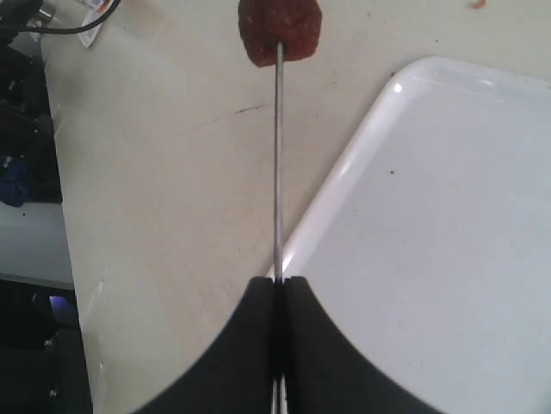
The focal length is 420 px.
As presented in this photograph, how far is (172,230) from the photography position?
1.462 ft

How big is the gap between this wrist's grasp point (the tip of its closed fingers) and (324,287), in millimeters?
163

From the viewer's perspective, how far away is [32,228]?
1164mm

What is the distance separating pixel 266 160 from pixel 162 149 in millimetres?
207

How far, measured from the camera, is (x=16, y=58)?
1326 millimetres

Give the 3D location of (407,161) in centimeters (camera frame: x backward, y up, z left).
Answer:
(-26.5, 1.8, -8.3)

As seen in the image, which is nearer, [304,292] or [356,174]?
[304,292]

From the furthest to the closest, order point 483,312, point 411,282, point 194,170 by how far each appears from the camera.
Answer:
point 194,170 → point 411,282 → point 483,312

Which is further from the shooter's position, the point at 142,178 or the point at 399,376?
the point at 142,178

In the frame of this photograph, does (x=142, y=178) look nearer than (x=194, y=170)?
No

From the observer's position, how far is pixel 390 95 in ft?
0.94

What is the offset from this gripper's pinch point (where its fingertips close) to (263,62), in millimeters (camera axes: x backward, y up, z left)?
(-3, 71, 5)

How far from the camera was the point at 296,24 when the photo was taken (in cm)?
11.5

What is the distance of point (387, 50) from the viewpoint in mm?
311

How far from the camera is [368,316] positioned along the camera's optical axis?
0.25 m

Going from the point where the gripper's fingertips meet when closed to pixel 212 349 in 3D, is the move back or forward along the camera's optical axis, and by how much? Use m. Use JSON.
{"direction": "back", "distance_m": 0.040}

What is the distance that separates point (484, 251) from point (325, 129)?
6.01 inches

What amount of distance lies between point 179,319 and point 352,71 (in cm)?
26.1

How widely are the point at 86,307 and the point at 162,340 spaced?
0.19 metres

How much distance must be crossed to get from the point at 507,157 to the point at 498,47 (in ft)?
0.23

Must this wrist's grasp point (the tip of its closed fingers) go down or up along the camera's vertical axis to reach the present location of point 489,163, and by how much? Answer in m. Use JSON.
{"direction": "up", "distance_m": 0.048}

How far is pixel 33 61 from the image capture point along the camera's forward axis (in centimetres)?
136.8

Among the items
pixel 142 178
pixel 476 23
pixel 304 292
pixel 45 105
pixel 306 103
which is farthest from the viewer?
pixel 45 105

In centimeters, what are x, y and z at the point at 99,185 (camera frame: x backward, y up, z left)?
(-63.9, 0.7, 26.1)

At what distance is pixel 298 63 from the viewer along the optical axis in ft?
1.26

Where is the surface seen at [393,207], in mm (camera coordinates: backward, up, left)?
(-261, -10, -73)

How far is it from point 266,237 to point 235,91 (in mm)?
182
